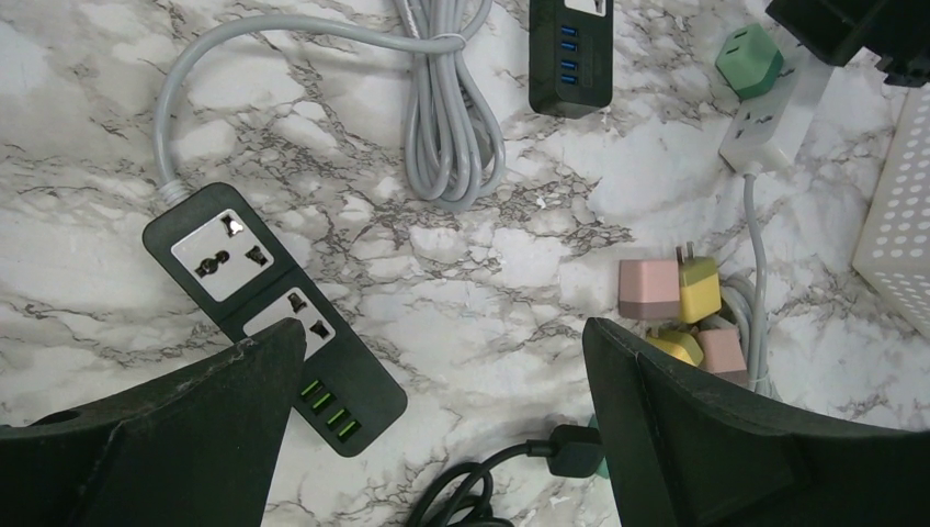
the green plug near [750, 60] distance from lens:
39.1 cm.
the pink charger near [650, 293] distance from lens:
35.3 cm.
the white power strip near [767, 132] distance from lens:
37.8 cm.
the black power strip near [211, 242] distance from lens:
22.8 cm.
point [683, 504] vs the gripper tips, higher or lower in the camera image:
Lower.
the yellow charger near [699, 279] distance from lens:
37.3 cm.
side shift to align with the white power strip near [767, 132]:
24.8 cm right.
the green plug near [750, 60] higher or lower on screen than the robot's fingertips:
Higher.
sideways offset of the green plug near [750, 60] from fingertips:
24.4 cm right.
